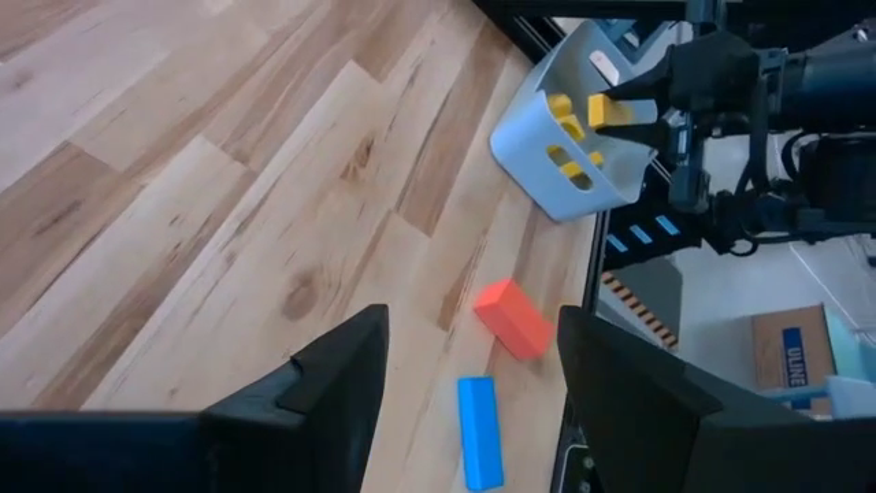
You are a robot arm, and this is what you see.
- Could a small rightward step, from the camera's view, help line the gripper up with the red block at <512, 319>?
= yes
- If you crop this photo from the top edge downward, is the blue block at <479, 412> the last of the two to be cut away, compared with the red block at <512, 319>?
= yes
